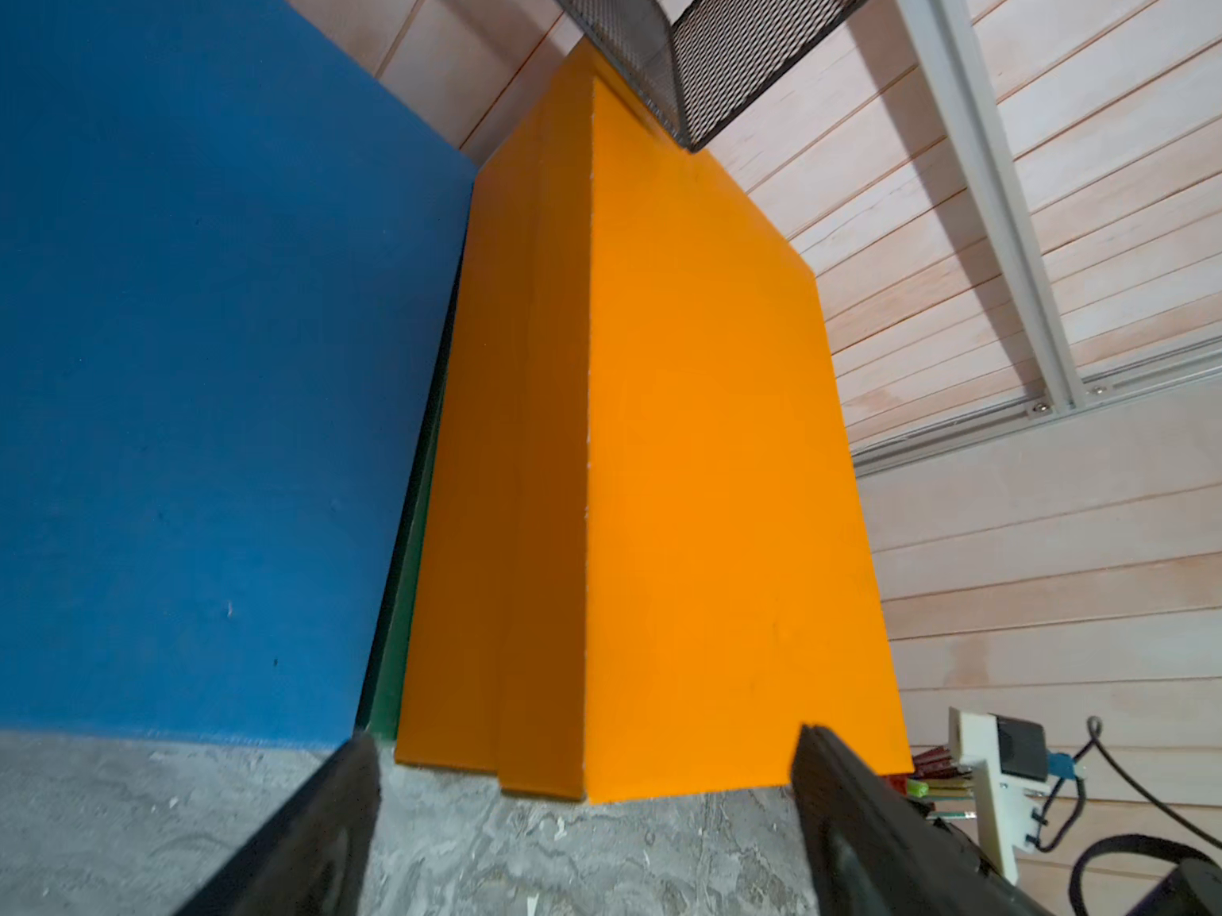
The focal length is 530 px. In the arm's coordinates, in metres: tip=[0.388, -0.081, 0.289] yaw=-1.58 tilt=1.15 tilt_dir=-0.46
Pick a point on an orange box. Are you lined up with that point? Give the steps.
Orange box: at (646, 623)
Where the gripper would land if lowered vertically: (287, 757)
Gap right in the picture ~ 0.065 m
Gap up in the picture ~ 0.036 m
Picture right, in the arm's axes = (cos(yaw), sin(yaw)) = (cos(-1.58), sin(-1.58)) = (-0.009, -1.000)
Picture up, in the arm's axes = (-sin(yaw), cos(yaw)) = (1.000, -0.009)
Move = gap right * picture right + gap up * picture up = 0.065 * (-0.009, -1.000) + 0.036 * (1.000, -0.009) = (0.035, -0.065) m
Goal = tip + move = (0.388, -0.081) + (0.035, -0.065) = (0.423, -0.146) m
Distance to move = sqrt(0.035**2 + (-0.065)**2) = 0.074 m
Lined up (within 0.02 m)? 0.074 >= 0.02, so no
